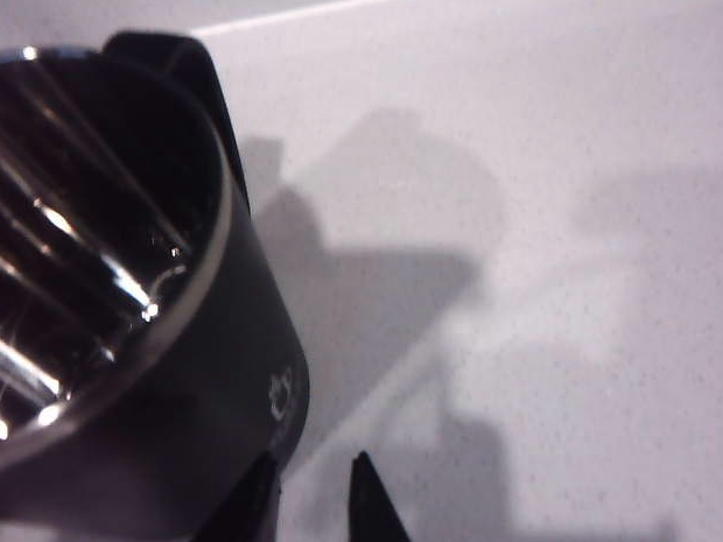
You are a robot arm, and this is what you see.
1. camera to the mug at (140, 374) distance pls
About 3.1 inches.
2. What's the camera depth reading for the spot at pixel (505, 211)?
I'd say 8.4 inches.
3. Give me the direct distance from the mug at (140, 374) to the spot at pixel (437, 241).
Around 5.8 inches.
4. Calculate the distance from the spot at pixel (339, 512) to the spot at pixel (505, 211).
Looks like 5.0 inches.
